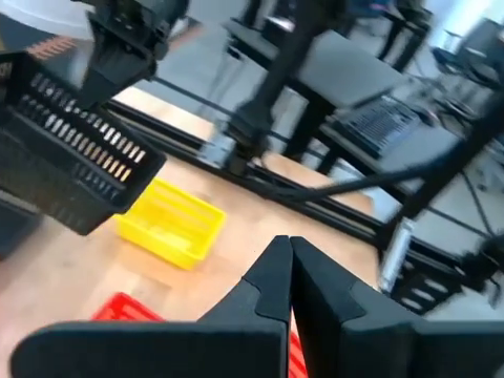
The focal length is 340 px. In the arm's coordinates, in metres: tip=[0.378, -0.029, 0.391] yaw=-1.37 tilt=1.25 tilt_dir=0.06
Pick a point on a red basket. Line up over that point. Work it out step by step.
Red basket: pixel (123, 309)
Going straight down, the gripper lands: below the picture
Gap right in the picture ≈ -0.052 m
Gap up in the picture ≈ 0.164 m
Picture right, in the arm's axes = (cos(yaw), sin(yaw)) = (cos(-1.37), sin(-1.37)) = (0.199, -0.980)
Picture up, in the arm's axes = (-sin(yaw), cos(yaw)) = (0.980, 0.199)
Move = gap right * picture right + gap up * picture up = -0.052 * (0.199, -0.980) + 0.164 * (0.980, 0.199) = (0.150, 0.084) m
New position = tip + move = (0.378, -0.029) + (0.150, 0.084) = (0.528, 0.055) m
Length of the move = sqrt(0.150^2 + 0.084^2) = 0.172 m
Lined up already (within 0.02 m)? 0.172 >= 0.02, so no
